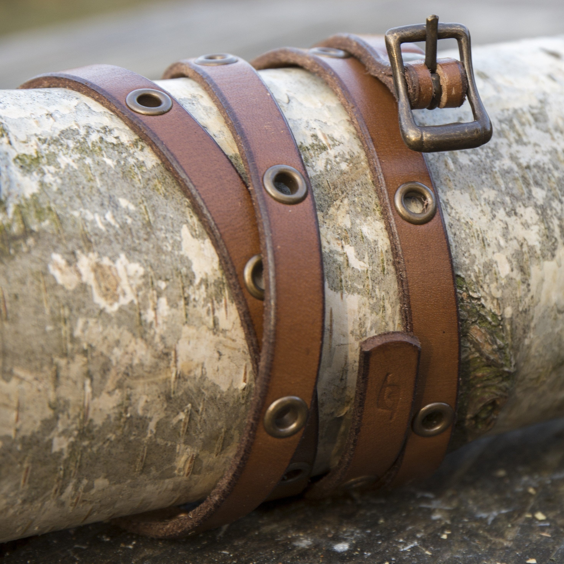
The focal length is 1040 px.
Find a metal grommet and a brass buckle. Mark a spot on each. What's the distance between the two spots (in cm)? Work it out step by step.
Metal grommet: at (149, 101), depth ≈ 19.6 cm
Brass buckle: at (405, 113), depth ≈ 19.4 cm
Offset in the image plane ≈ 4.8 cm
Depth offset = 19.6 − 19.4 = 0.2 cm
Straight-line distance = √(offset in the image plane² + depth offset²) = √(4.8² + 0.2²) = 4.8 cm
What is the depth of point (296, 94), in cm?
20.9
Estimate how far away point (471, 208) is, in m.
0.202
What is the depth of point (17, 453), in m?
0.179
